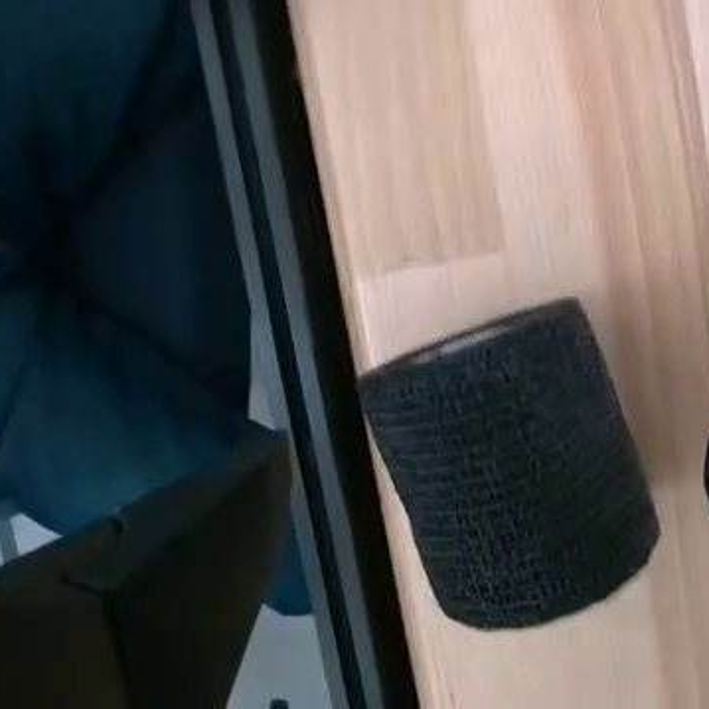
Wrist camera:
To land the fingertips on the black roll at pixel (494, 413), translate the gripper 0.1 inches left, 0.3 inches up and 0.0 inches forward.
